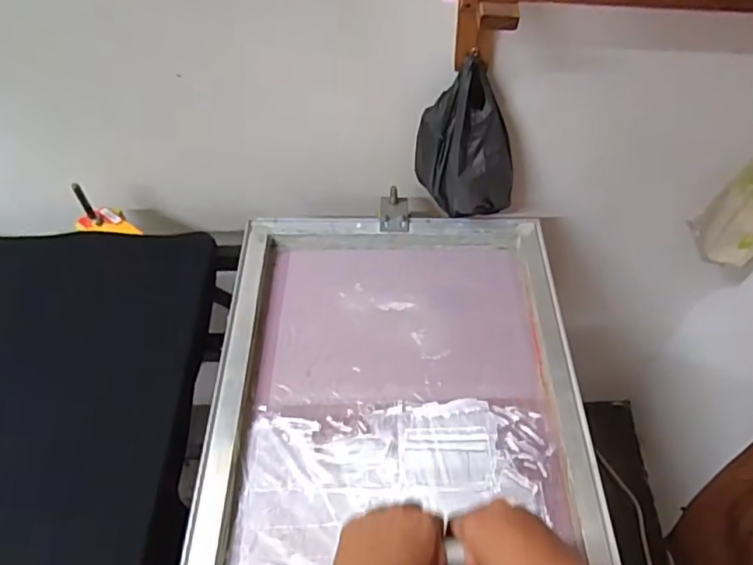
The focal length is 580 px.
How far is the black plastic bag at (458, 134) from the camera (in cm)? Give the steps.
Opposite edges: (471, 53), (492, 213)
Real size ≈ 24.7 cm
Apparent size = sqrt((492 - 471)^2 + (213 - 53)^2) = 161 px
Depth = focal length * real size / apparent size = 580 * 24.7 / 161 = 89.0 cm
